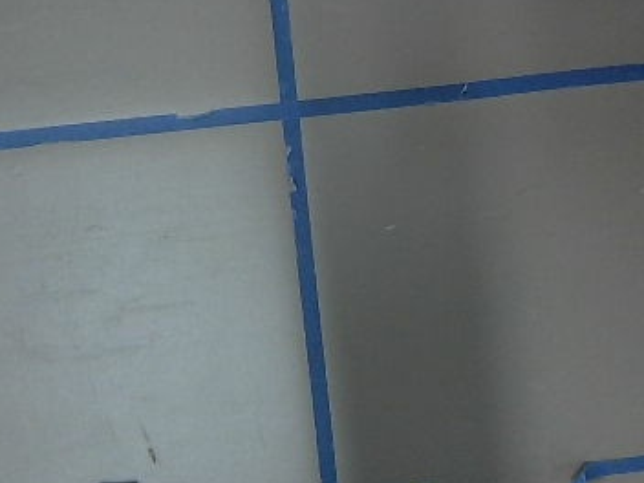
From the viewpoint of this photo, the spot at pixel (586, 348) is 521 millimetres away.
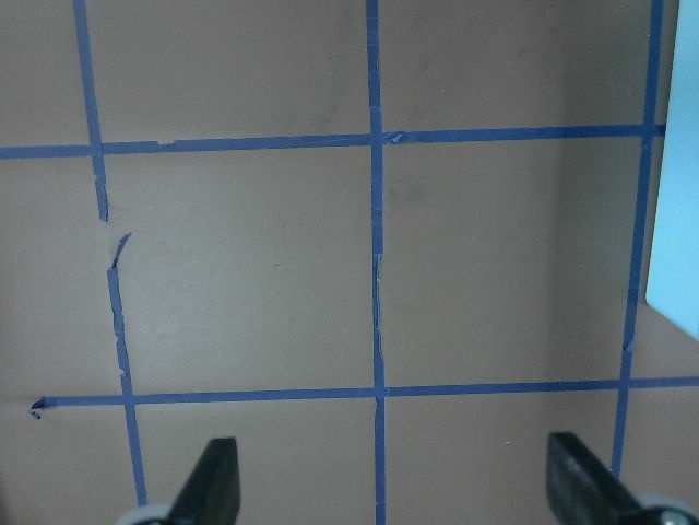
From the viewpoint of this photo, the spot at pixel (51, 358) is 490 millimetres away.
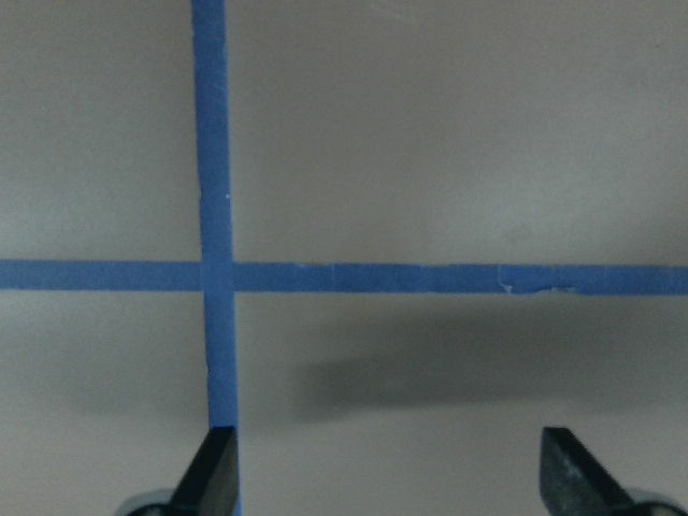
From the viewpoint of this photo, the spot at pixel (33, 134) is 165 millimetres away.
